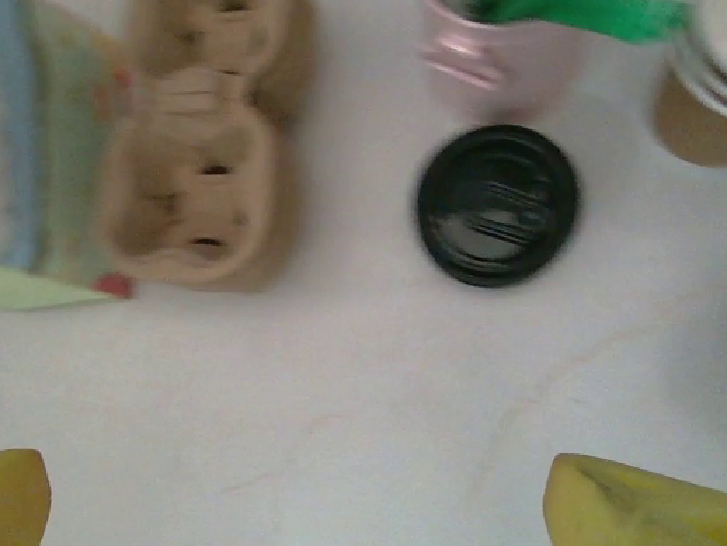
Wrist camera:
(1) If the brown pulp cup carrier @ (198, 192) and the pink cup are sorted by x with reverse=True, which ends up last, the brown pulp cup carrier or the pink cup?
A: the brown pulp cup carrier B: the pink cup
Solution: A
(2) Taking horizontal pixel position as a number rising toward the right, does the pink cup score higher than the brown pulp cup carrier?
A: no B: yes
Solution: B
